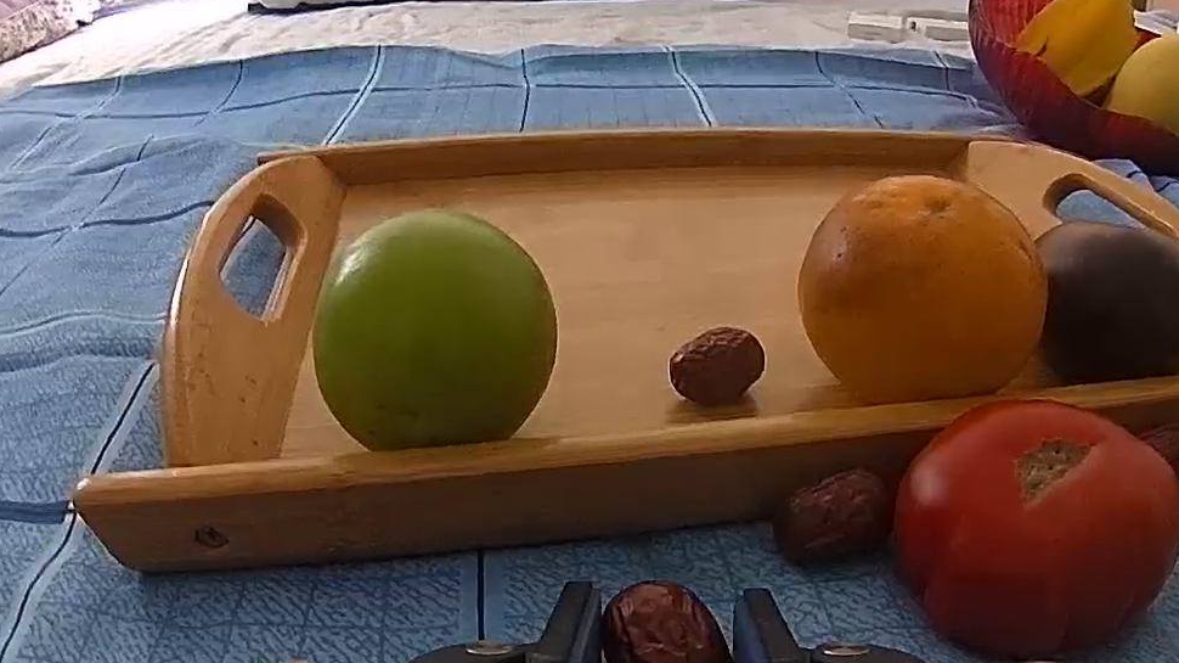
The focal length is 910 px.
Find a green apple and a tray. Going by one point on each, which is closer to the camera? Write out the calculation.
Green apple: pixel (436, 310), depth ≈ 19.0 cm
Tray: pixel (653, 239), depth ≈ 34.4 cm
Depths: 19.0 < 34.4
Closer: green apple
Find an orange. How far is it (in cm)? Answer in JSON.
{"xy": [923, 293], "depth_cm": 21.6}
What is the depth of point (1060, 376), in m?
0.256
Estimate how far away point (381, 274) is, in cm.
19.0
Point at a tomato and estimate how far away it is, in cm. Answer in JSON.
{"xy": [1038, 524], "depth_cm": 16.7}
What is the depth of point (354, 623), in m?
0.176
